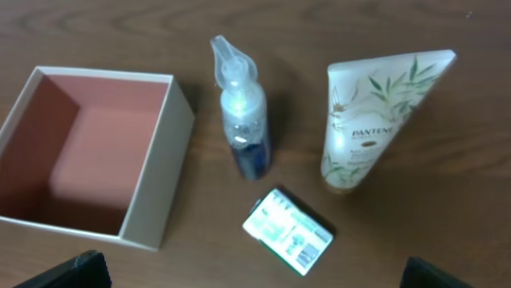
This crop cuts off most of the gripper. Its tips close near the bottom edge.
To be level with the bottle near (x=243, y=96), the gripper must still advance 8.1 inches.
